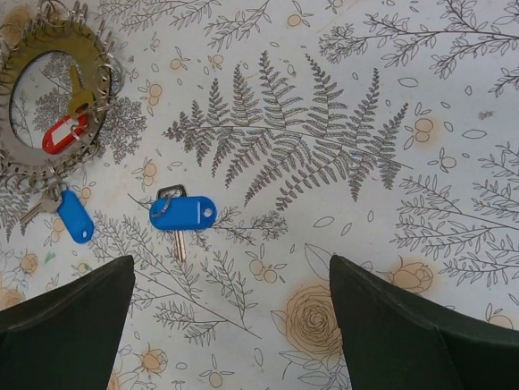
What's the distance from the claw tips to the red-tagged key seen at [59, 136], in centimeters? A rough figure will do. 22 cm
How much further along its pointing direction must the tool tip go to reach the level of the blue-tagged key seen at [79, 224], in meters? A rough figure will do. 0.09 m
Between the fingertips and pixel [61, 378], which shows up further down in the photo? Pixel [61, 378]
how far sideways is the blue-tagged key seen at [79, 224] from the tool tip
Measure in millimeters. Left 119 mm
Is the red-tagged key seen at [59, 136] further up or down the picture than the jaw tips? Up
